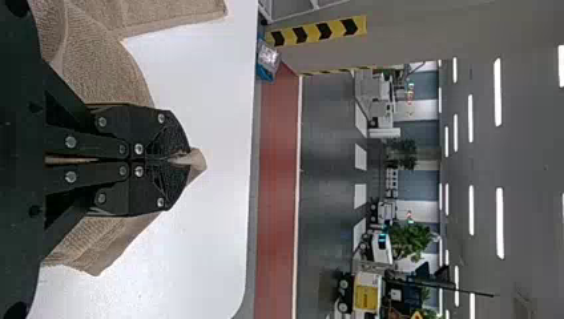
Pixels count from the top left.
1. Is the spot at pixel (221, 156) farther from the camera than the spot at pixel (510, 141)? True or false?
False
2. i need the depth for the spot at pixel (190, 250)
Roughly 37 cm
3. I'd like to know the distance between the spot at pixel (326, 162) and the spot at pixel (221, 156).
Roughly 395 cm
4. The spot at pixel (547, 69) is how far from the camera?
Roughly 358 cm
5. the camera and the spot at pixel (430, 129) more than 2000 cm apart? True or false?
False
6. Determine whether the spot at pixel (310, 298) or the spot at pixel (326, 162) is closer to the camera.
The spot at pixel (310, 298)
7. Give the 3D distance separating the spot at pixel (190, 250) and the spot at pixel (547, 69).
Roughly 483 cm
